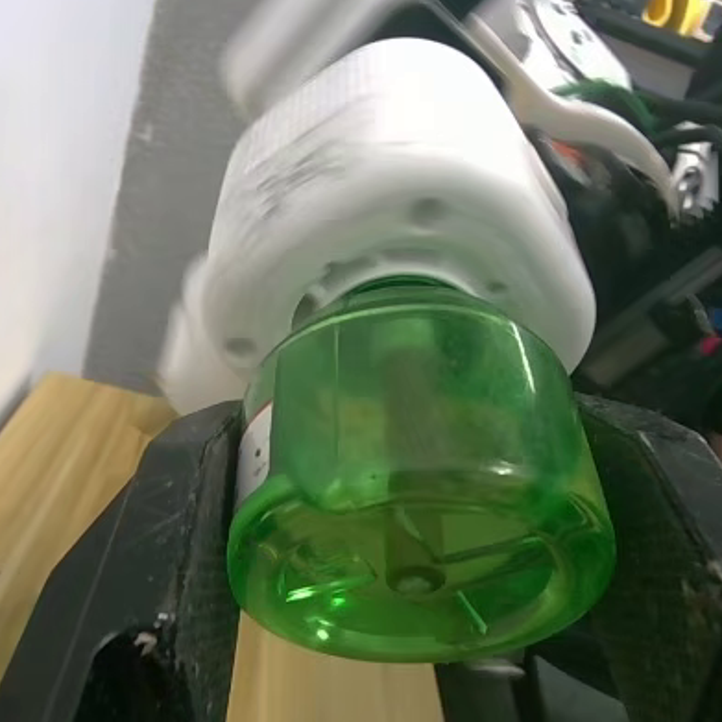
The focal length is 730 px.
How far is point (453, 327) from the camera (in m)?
0.080
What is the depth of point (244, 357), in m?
0.107
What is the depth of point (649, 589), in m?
0.070
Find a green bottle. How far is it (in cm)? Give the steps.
Pixel: (421, 523)
Endpoints: (239, 464), (597, 476)
Span in the image = √((597 − 239)² + (476 − 464)²) = 358 px
True span ≈ 3.7 cm
Distance from the camera = focal length × true span ÷ span in the image = 730 × 3.7 ÷ 358 = 7.5 cm
